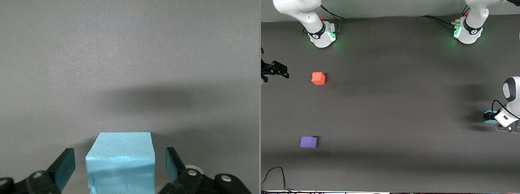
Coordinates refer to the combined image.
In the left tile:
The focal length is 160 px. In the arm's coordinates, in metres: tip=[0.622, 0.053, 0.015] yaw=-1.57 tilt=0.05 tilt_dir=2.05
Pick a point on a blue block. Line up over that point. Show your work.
Blue block: pixel (122, 161)
Going straight down, the gripper lands at: (121, 157)
Offset right in the picture ≈ 0.005 m
Offset up in the picture ≈ 0.017 m, after correcting for the viewing angle (in raw pixels, the point is below the landing spot)
Picture right, in the arm's axes = (cos(yaw), sin(yaw)) = (cos(-1.57), sin(-1.57)) = (0.001, -1.000)
Picture up, in the arm's axes = (-sin(yaw), cos(yaw)) = (1.000, 0.001)
Move = offset right × picture right + offset up × picture up = 0.005 × (0.001, -1.000) + 0.017 × (1.000, 0.001) = (0.017, -0.005) m
New position = tip + move = (0.622, 0.053) + (0.017, -0.005) = (0.639, 0.048) m
Length of the move = √(0.017² + (-0.005)²) = 0.018 m
Lined up before moving (within 0.02 m)? 0.018 < 0.02, so yes
